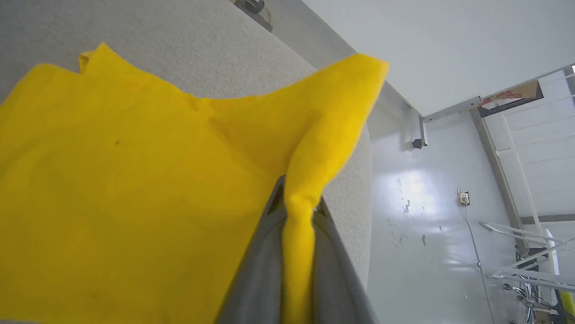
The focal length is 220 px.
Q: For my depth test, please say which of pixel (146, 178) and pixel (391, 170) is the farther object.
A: pixel (391, 170)
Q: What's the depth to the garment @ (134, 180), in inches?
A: 5.5 inches
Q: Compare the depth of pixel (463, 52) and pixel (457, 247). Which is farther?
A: pixel (457, 247)
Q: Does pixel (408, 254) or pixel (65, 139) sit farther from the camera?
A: pixel (408, 254)
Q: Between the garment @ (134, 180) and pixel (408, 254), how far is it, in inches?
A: 48.4 inches
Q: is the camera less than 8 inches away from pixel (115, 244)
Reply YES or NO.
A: YES
